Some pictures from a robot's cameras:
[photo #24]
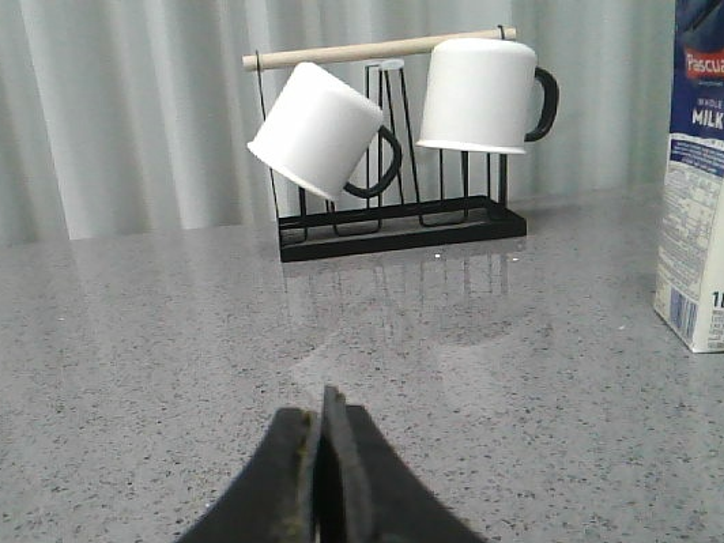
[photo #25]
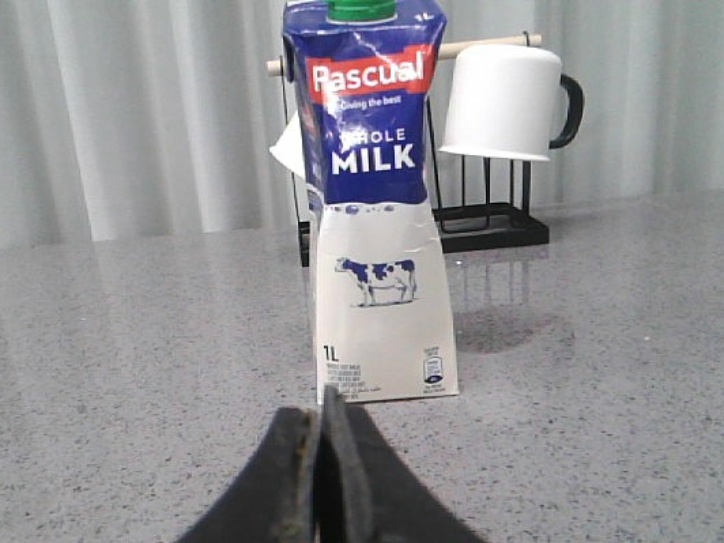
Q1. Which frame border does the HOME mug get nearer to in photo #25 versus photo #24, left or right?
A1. Right

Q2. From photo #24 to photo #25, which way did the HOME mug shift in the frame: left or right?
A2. Right

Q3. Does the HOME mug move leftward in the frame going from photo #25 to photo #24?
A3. Yes

